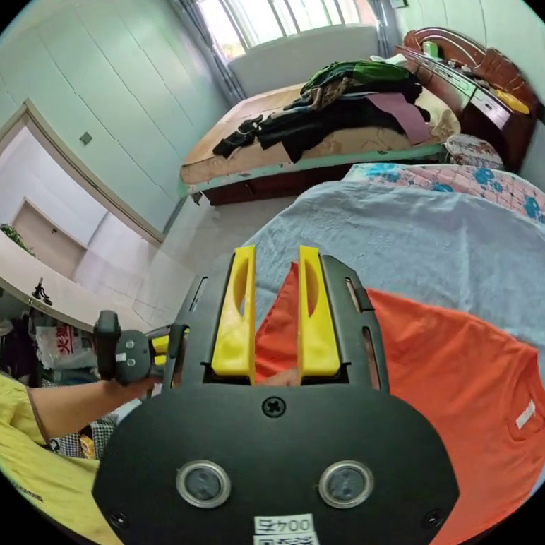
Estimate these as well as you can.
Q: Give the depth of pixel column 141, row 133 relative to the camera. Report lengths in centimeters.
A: 135.3 centimeters.
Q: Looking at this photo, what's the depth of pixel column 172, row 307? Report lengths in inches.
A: 55.3 inches.
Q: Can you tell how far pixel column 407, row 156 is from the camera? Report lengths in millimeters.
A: 748 millimeters.
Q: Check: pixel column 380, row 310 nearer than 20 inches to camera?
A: Yes.
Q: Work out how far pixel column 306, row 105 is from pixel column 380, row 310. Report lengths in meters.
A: 1.217 meters.
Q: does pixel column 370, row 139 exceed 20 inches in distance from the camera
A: Yes.
